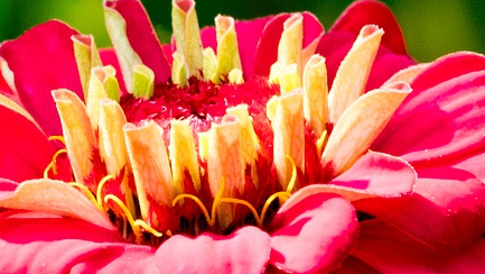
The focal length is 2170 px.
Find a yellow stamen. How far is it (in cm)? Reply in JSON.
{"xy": [150, 170], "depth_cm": 17.4}
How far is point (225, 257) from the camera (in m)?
0.16
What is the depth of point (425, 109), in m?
0.18
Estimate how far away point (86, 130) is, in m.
0.18
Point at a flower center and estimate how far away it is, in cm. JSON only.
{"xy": [215, 125], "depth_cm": 17.5}
